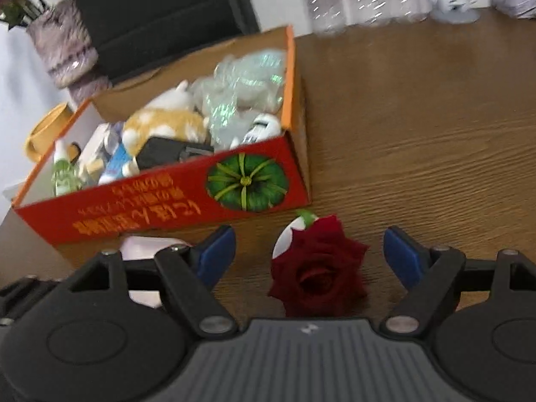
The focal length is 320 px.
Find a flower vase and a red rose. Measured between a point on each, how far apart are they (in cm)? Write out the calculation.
Flower vase: at (62, 41), depth ~ 39.3 cm
Red rose: at (318, 269), depth ~ 15.5 cm
Gap in the image plane ~ 49.8 cm
Depth gap = 39.3 - 15.5 = 23.8 cm
Distance = sqrt(gap in the image plane**2 + depth gap**2) = sqrt(49.8**2 + 23.8**2) = 55.2 cm
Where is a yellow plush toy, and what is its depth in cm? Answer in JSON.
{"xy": [164, 124], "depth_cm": 28.2}
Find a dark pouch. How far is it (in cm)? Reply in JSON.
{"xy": [166, 150], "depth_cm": 22.3}
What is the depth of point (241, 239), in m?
0.227
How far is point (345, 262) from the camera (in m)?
0.158
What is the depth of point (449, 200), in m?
0.208
